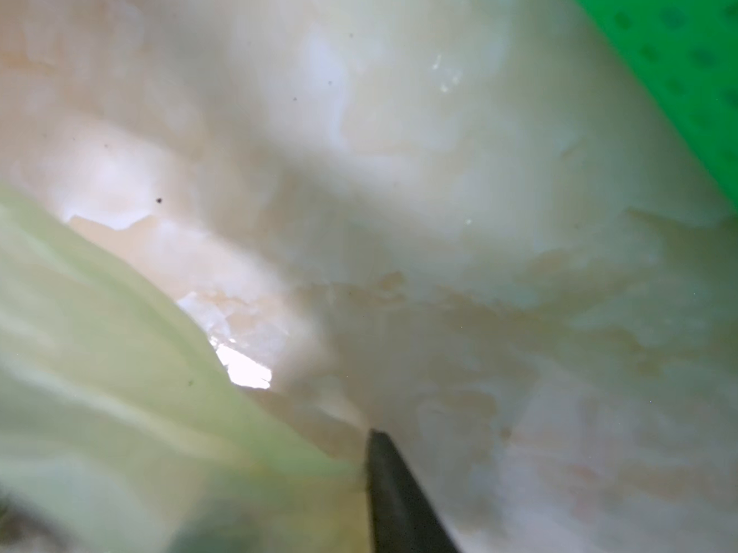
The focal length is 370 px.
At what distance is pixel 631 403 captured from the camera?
0.106 meters

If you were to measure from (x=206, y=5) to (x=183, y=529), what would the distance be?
0.138m

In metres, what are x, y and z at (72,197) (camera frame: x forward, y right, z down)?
(0.099, -0.090, -0.022)

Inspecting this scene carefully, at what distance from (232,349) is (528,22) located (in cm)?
10.9

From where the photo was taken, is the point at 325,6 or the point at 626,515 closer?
the point at 325,6

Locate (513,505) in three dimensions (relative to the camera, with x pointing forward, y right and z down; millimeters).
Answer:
(111, 37, 56)

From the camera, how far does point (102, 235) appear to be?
100 mm

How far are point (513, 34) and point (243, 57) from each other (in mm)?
67

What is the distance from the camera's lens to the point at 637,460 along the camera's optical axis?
0.108 meters

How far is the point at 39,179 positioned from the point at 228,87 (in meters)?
0.066

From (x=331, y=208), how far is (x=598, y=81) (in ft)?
0.222

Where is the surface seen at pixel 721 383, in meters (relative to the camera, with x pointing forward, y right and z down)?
(0.104, 0.081, 0.023)

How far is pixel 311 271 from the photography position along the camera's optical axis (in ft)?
0.332

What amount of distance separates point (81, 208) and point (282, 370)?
7.6 cm

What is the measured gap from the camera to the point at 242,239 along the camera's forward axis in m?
0.100

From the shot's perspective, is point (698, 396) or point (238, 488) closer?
point (238, 488)

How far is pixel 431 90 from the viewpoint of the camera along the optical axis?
0.306ft

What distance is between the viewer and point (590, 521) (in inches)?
4.36

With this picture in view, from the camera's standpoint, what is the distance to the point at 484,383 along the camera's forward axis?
10.5cm

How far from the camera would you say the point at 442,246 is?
0.100 metres
